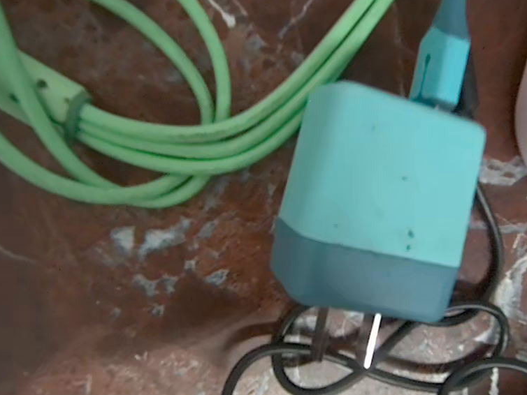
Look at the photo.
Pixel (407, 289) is 27 millimetres above the table.
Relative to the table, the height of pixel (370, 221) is 26 millimetres.
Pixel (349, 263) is 26 millimetres above the table.
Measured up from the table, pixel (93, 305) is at 0 millimetres.
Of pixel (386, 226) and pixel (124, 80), pixel (386, 226) is higher.
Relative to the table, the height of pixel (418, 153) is 25 millimetres.
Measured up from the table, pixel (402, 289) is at 27 millimetres.
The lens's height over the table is 127 millimetres.
